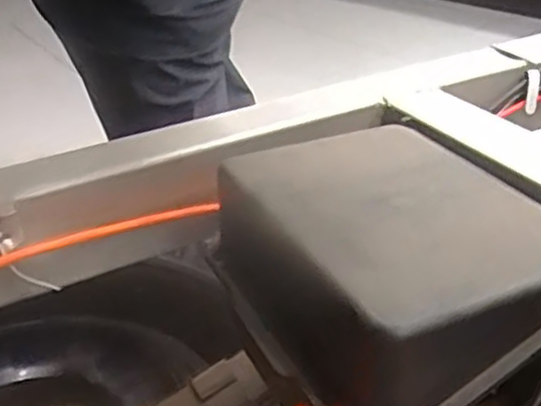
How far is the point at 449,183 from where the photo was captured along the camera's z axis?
0.346 metres

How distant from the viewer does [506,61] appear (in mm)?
493

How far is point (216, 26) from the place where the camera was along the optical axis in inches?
26.34

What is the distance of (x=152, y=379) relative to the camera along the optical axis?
62.6cm

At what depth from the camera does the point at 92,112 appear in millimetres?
735

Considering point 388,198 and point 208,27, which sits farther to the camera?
point 208,27

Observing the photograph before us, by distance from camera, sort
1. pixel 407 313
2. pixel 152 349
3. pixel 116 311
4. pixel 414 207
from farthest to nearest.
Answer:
1. pixel 152 349
2. pixel 116 311
3. pixel 414 207
4. pixel 407 313

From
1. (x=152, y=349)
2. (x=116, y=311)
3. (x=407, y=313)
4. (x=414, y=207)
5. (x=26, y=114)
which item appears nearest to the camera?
(x=407, y=313)

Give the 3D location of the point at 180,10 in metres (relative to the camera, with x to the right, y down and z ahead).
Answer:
(-0.079, -0.172, 0.638)

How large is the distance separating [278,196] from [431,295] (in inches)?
3.75

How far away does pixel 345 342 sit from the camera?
266 millimetres

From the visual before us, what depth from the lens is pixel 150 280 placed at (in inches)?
21.58

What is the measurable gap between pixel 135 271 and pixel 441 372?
33.0 cm

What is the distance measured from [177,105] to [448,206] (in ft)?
1.306

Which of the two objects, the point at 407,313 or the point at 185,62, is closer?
the point at 407,313

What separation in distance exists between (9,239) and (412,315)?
8.51 inches

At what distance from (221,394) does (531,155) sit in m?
0.263

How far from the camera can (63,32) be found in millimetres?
709

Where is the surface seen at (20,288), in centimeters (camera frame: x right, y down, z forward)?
(-12.6, 4.3, 38.0)

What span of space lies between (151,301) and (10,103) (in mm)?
284

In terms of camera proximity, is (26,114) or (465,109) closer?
(465,109)

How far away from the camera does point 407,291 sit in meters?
0.255

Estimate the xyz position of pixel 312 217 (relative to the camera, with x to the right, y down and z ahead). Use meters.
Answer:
(0.019, 0.006, 0.305)
